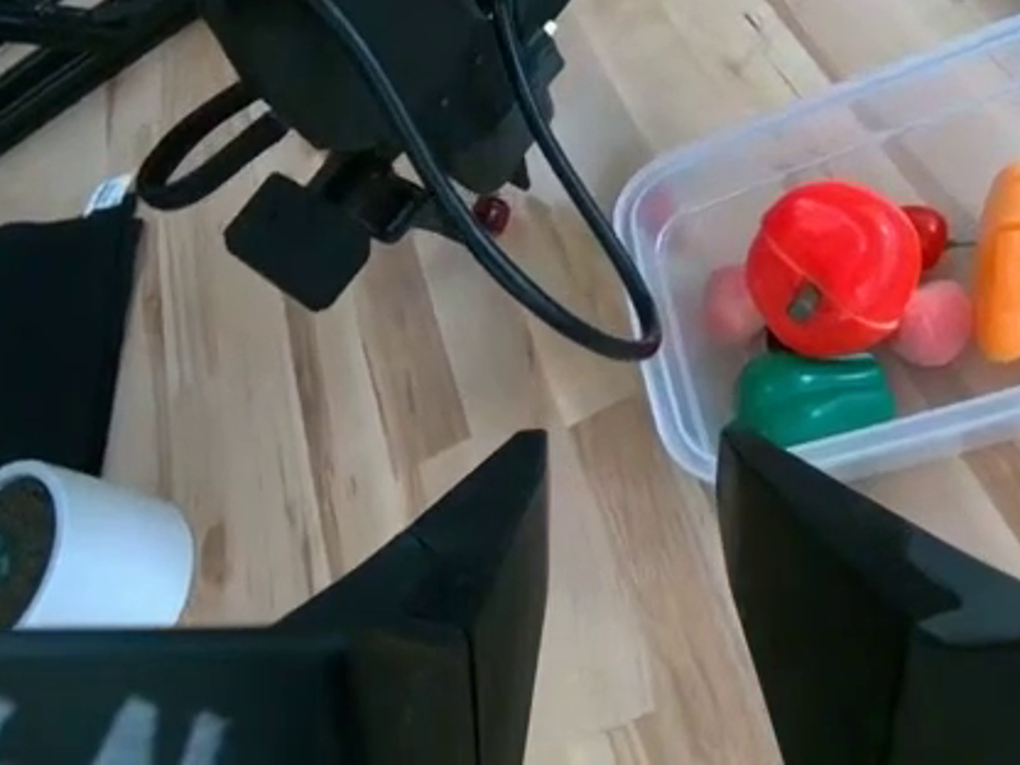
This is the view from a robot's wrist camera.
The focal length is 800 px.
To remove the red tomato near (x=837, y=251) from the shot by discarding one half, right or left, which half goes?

right

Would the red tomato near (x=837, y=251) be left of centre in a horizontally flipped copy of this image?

yes

